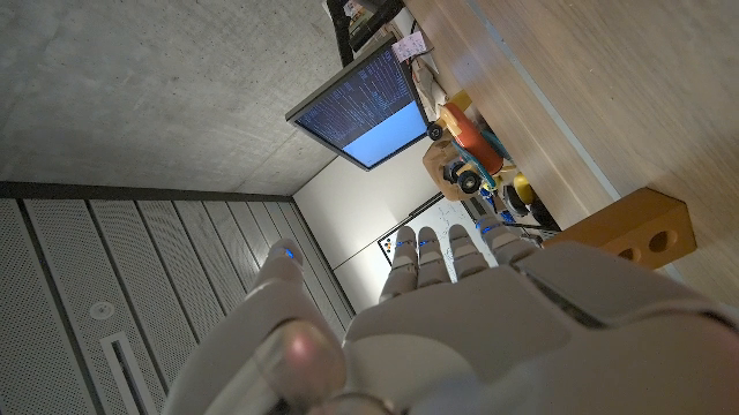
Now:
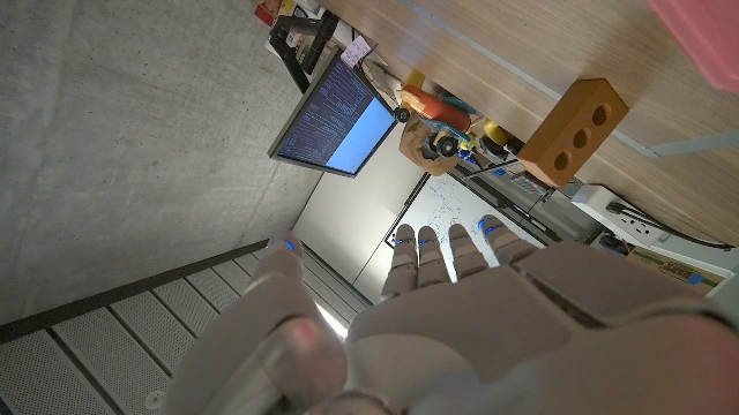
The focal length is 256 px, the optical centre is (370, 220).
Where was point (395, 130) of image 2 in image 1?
[423, 141]
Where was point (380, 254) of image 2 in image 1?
[370, 250]
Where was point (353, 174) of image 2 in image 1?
[368, 168]
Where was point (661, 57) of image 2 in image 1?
out of view
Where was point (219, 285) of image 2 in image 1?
[205, 223]
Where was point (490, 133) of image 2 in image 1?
[518, 186]
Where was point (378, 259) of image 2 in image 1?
[366, 255]
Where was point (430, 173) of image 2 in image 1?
[444, 194]
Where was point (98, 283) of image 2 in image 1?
[84, 174]
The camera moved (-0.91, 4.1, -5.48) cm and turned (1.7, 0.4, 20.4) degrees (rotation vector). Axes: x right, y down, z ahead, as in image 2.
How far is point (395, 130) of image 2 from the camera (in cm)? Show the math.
In image 1: (423, 141)
Lens distortion: small, but non-square pixels can throw off triangulation
Estimated depth: about 237.6 cm
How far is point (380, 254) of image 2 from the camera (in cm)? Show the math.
In image 1: (370, 250)
Lens distortion: small
With the camera's turn undone = (370, 250) rotated by (-1.7, -0.4, -20.4) degrees = (380, 256)
Parallax in y = 256 - 254 = 2 px, too small to triangulate
Estimated depth: about 251.7 cm
